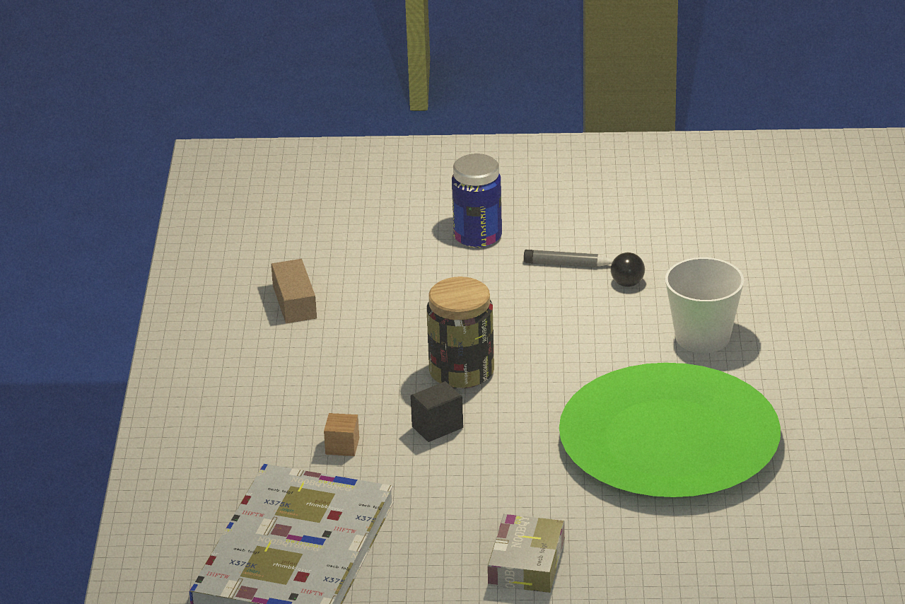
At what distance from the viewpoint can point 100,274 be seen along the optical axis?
14.409 ft

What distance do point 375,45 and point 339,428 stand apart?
214.4 cm

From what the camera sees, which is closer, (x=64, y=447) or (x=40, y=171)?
(x=64, y=447)

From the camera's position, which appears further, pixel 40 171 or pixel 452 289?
pixel 40 171

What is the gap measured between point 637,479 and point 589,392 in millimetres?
162

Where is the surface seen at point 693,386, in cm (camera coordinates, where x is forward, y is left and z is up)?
(303.6, -27.6, -9.7)

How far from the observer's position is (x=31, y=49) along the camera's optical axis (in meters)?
5.029

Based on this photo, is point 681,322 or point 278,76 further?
point 278,76

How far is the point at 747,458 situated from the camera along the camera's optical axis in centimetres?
292.1

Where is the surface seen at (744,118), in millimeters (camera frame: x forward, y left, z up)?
(4744, -523, 328)

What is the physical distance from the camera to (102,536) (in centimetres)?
286.2

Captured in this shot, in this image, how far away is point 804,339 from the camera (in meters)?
3.123

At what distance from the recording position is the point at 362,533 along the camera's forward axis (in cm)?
281.6

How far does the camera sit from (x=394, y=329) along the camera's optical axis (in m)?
3.164

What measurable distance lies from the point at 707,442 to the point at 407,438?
336 millimetres

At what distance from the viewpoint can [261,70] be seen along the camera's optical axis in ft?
16.198

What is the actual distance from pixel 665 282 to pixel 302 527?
549 mm

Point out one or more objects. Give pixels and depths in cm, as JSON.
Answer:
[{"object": "cup", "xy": [703, 302], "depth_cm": 305.0}, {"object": "jar", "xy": [460, 332], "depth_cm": 301.1}]
